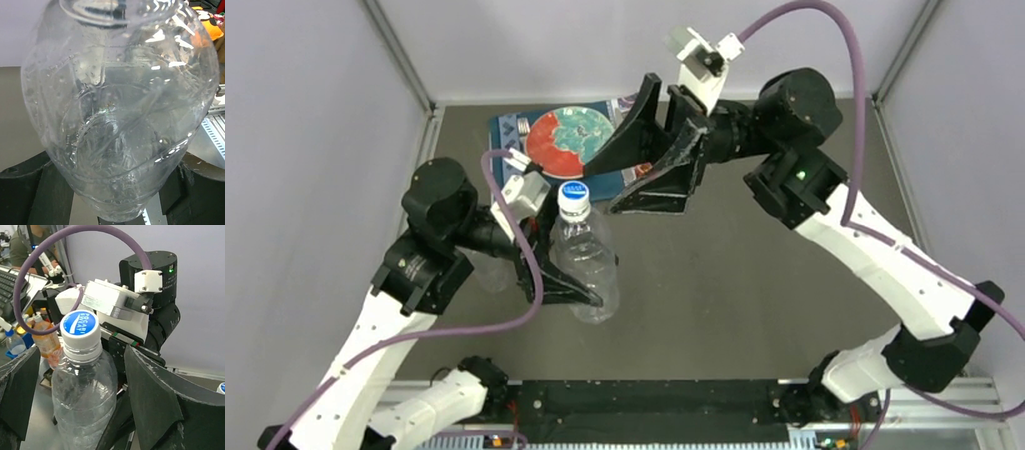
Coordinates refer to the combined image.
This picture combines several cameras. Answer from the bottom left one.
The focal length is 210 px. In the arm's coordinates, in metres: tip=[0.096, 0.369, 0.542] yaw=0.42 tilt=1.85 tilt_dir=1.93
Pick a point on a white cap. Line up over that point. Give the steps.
White cap: pixel (80, 330)
Where the gripper would land: (94, 396)
Offset right in the image ~ 0.000 m
Offset up in the image ~ 0.011 m
Image right, in the arm's axes = (cos(yaw), sin(yaw)) = (cos(0.42), sin(0.42)) = (0.913, 0.408)
Image up, in the arm's axes = (-sin(yaw), cos(yaw)) = (-0.408, 0.913)
Move = offset right * image right + offset up * image up = 0.000 * (0.913, 0.408) + 0.011 * (-0.408, 0.913) = (-0.004, 0.010) m
New position = tip + move = (0.096, 0.369) + (-0.004, 0.010) = (0.092, 0.379) m
Length of the move = sqrt((-0.004)**2 + 0.010**2) = 0.011 m
Already lined up (within 0.02 m)? 0.011 < 0.02, so yes
